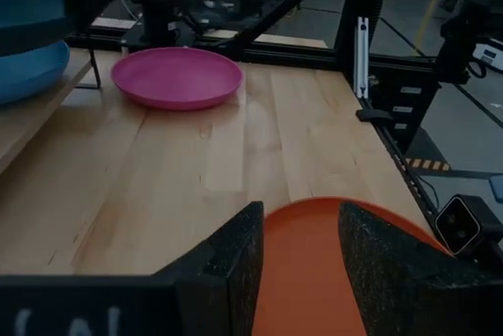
Compared with the orange plate at (306, 300), the jaws are further to the left in the image.
The vertical direction in the image that takes the gripper away from the orange plate at (306, 300) is up.
